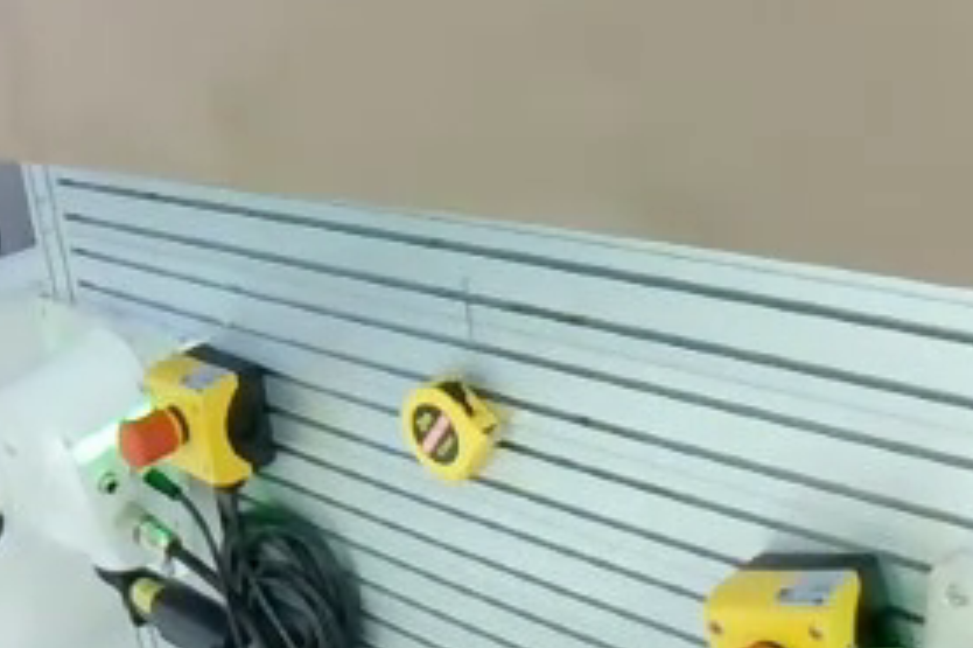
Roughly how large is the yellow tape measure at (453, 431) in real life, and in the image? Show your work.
Actual span ≈ 6.2 cm
Edges: (413, 391), (485, 463)
Apparent span = √((485 - 413)² + (463 - 391)²) = 102 px
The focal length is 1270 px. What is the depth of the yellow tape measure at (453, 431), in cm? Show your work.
Depth = focal length × actual span / apparent span = 1270 × 6.2 / 102 = 77.2 cm
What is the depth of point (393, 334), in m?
0.790
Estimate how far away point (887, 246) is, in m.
0.386
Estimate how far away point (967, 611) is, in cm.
55.7
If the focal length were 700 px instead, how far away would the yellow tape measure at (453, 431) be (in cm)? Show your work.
Depth = focal length × actual span / apparent span = 700 × 6.2 / 102 = 42.5 cm
